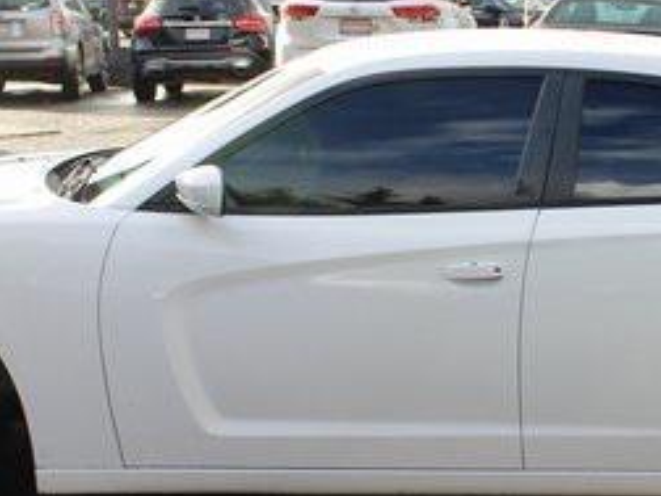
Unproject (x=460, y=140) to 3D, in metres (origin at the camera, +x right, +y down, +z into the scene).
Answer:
(0.37, -0.30, 4.47)

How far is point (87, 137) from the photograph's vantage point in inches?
621

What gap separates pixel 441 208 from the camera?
4.39 metres

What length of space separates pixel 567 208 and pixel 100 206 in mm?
1317

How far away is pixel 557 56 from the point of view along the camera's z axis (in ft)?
14.9

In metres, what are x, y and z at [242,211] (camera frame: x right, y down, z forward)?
(-0.24, -0.10, 4.46)

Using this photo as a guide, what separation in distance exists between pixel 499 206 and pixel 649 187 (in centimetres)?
42

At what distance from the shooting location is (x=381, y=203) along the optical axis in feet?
14.5

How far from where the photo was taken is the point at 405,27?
16.9 m

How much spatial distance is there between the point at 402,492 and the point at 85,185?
1343mm

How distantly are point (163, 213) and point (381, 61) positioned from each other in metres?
0.76

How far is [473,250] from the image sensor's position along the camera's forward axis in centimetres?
429

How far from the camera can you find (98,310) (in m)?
4.43

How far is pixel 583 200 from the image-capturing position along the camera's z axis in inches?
172

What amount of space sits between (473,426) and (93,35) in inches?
744

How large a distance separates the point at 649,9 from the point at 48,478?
42.6 ft

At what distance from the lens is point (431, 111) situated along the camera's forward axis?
4.52m

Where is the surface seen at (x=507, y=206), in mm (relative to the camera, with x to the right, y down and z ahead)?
(490, -116, 4371)
